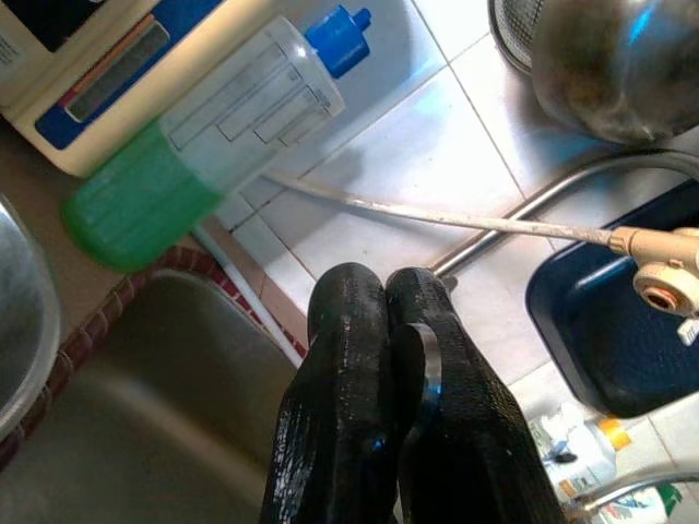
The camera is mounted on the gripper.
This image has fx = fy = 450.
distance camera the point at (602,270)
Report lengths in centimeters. Approx. 45.9 centimeters.
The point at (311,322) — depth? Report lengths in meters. Approx. 0.083 meters.
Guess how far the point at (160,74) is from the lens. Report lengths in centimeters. Approx. 22.0 centimeters.
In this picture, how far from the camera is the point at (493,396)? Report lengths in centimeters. Approx. 6.1 centimeters.
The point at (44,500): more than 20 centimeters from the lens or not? Yes.
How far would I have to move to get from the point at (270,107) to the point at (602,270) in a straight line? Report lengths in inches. Approx. 15.6 inches.
